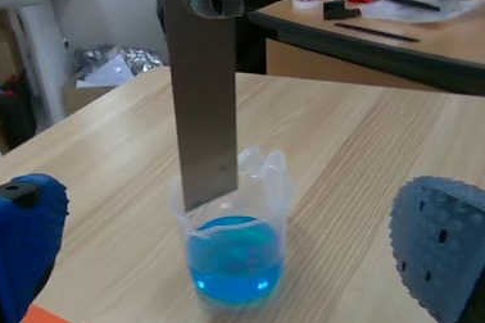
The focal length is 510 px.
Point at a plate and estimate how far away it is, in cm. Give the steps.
Location: (202, 95)
Edges: (172, 92), (235, 86)
Apparent size = sqrt((235 - 172)^2 + (92 - 86)^2) = 63 px
True size ≈ 3.9 cm
Distance = focal length * true size / apparent size = 510 * 3.9 / 63 = 31.6 cm
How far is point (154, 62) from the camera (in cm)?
243.7
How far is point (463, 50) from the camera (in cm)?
73.3
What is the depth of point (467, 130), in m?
0.577
